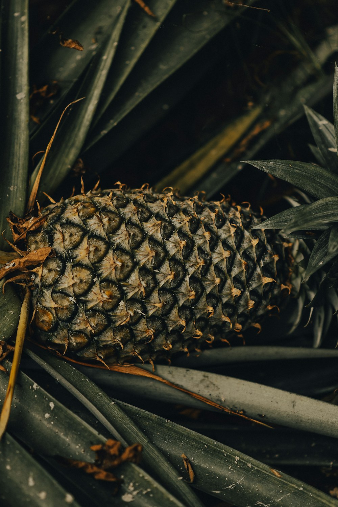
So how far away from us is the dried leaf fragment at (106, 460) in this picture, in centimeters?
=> 28.3 cm
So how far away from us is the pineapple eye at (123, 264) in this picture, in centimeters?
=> 31.8 cm
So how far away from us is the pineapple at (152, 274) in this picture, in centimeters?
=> 32.6 cm
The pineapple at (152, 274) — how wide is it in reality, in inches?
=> 5.1 in
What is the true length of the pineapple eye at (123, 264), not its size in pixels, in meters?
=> 0.023 m
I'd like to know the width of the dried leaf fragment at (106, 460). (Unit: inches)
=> 1.3 in
